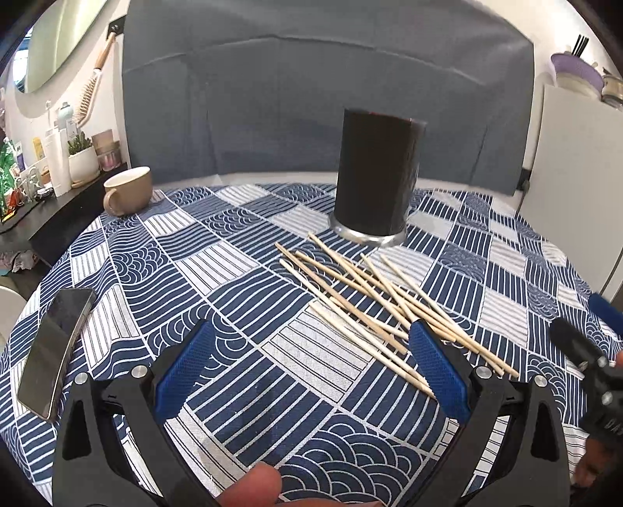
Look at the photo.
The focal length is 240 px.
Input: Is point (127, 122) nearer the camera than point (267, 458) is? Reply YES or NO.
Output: NO
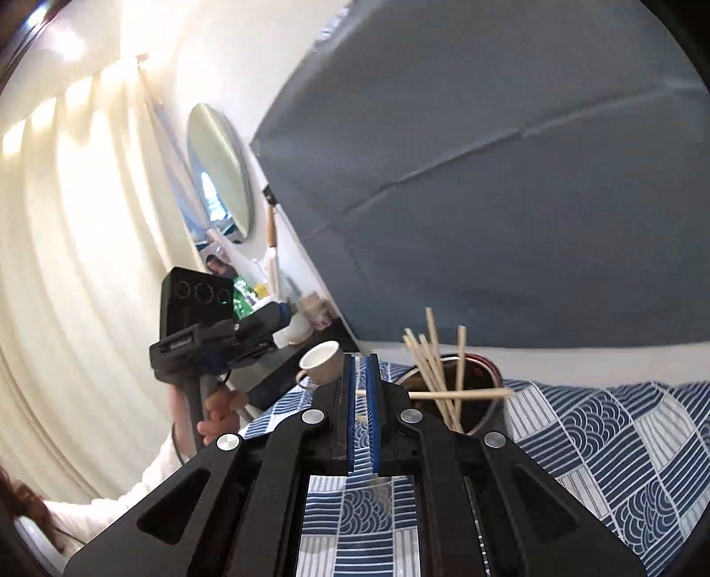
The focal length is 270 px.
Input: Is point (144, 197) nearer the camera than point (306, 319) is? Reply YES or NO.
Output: NO
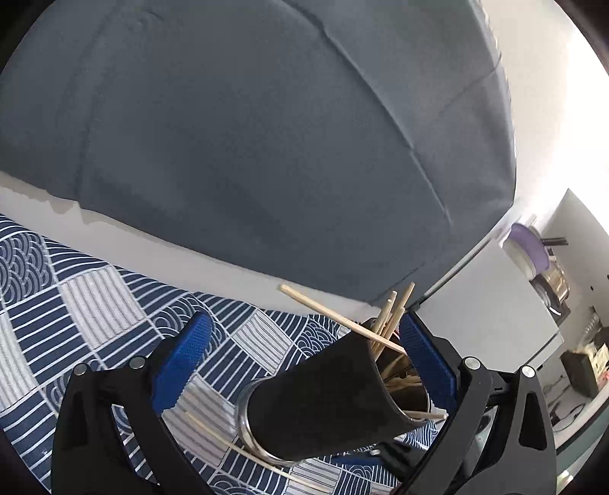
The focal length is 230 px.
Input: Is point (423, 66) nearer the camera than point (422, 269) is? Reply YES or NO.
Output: YES
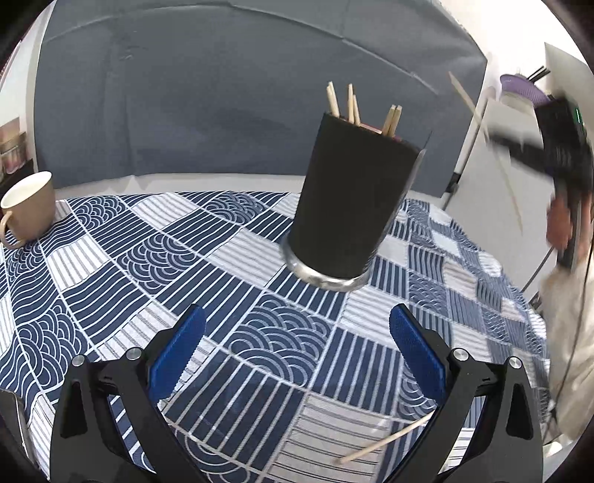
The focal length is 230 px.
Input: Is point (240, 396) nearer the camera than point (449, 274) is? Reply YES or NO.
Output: YES
